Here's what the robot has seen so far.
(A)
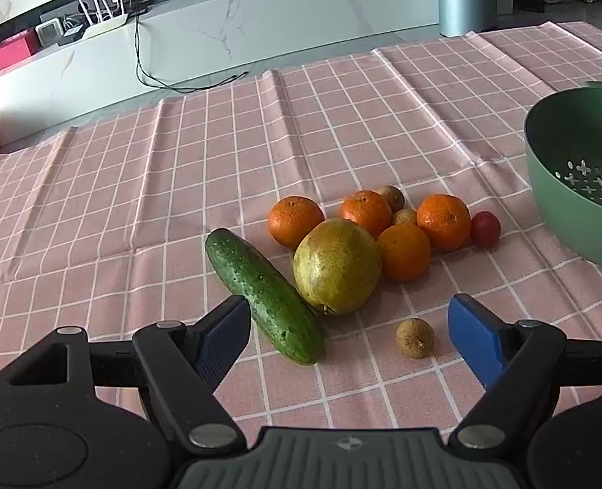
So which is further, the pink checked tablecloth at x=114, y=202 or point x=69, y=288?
the pink checked tablecloth at x=114, y=202
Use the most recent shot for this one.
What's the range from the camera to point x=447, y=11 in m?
roughly 1.591 m
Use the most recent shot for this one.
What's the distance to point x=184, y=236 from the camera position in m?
roughly 0.433 m
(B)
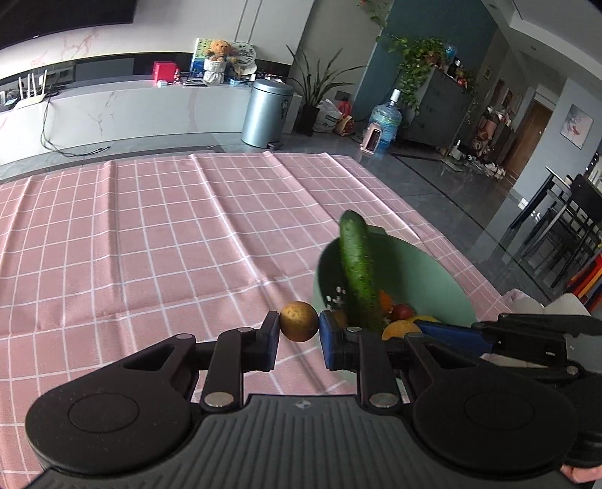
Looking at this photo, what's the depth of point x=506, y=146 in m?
roughly 4.062 m
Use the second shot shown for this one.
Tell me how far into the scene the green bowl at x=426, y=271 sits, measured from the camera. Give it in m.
roughly 0.338 m
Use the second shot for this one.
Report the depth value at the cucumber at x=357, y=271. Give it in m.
roughly 0.280 m
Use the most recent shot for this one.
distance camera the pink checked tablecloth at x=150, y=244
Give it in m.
roughly 0.320 m
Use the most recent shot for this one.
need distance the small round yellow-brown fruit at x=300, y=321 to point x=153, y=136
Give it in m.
roughly 1.702 m
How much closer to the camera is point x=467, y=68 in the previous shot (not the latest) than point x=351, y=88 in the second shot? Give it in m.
1.650 m
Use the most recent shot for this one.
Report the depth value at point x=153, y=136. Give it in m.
roughly 1.405 m
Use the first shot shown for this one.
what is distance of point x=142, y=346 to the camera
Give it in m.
roughly 0.093 m
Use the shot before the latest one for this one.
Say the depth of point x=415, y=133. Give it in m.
roughly 0.488 m
